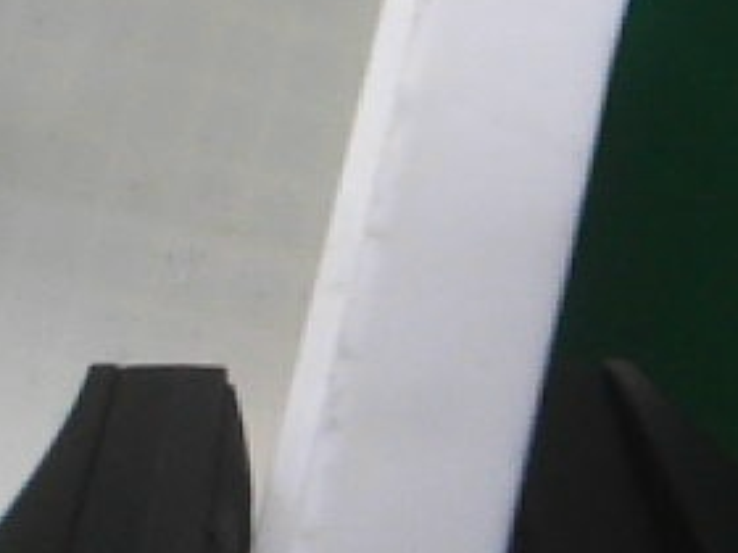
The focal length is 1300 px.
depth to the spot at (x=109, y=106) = 0.326 metres
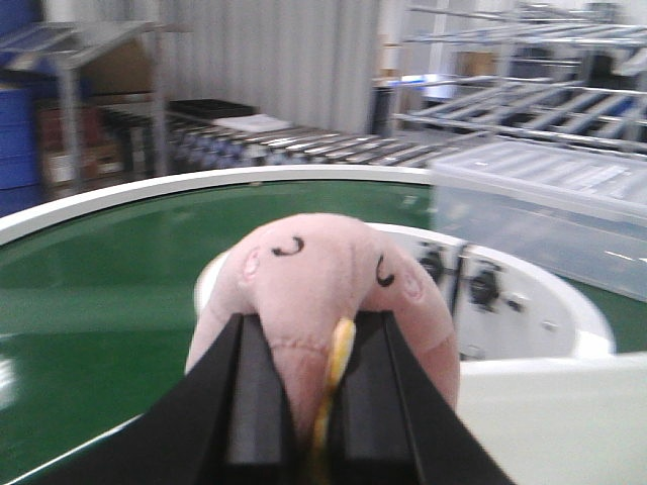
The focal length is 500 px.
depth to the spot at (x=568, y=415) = 0.348 metres
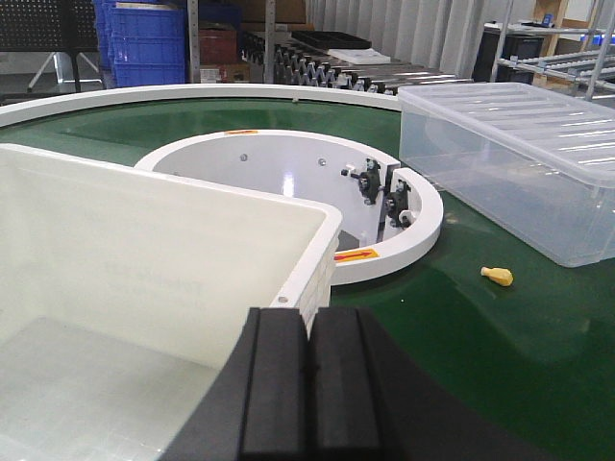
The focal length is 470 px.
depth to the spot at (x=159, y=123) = 1.367 metres
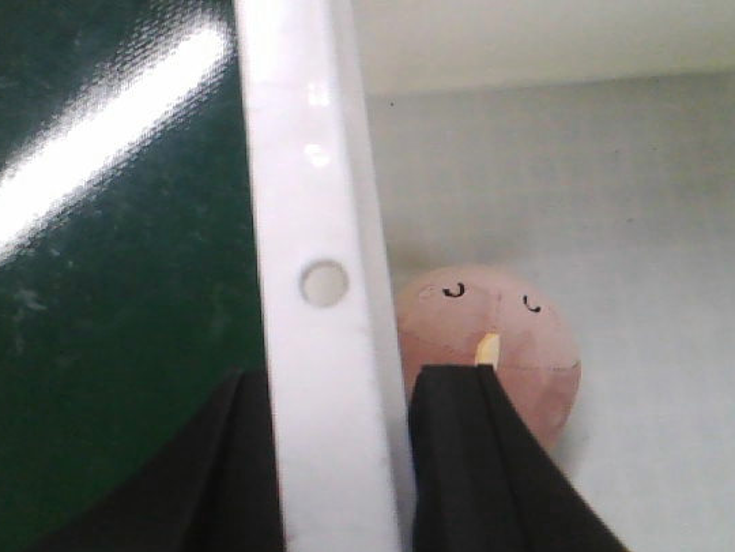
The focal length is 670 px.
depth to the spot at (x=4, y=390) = 0.352 metres
